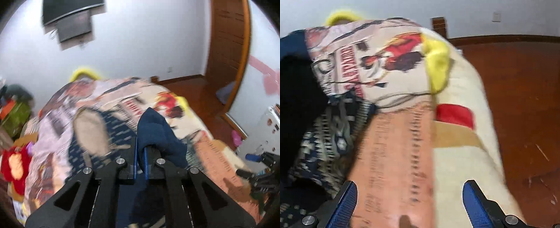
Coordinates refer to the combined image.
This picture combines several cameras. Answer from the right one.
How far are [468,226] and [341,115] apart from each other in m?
0.211

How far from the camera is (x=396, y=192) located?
186 millimetres

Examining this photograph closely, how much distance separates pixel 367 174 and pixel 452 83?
0.293 metres

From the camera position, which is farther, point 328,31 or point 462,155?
point 328,31

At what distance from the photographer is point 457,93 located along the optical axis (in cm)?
40.4

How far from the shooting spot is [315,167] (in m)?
0.184

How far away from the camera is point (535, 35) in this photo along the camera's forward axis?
4.875ft

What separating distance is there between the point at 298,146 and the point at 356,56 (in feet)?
1.070

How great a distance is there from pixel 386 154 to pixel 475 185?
0.142m

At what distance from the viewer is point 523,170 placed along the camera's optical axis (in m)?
0.740

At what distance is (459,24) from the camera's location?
1.437 metres

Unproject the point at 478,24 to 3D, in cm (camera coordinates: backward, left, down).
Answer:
(-143.5, -51.5, -79.6)

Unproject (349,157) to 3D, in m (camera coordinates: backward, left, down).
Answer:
(-0.221, 0.091, 0.055)

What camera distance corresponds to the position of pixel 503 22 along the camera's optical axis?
4.645 feet

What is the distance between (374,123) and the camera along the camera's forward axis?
0.266 meters

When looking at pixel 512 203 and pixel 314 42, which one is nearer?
pixel 512 203

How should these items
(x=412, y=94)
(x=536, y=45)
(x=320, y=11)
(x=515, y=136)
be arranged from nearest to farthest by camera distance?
(x=412, y=94) → (x=515, y=136) → (x=320, y=11) → (x=536, y=45)

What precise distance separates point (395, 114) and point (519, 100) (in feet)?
3.309

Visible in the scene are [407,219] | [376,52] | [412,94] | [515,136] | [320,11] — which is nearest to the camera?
[407,219]

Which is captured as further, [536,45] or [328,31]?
[536,45]

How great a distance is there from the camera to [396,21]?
2.004 feet

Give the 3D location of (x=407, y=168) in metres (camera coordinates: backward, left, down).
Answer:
(-0.204, 0.014, 0.063)

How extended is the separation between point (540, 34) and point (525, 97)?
3.335 ft
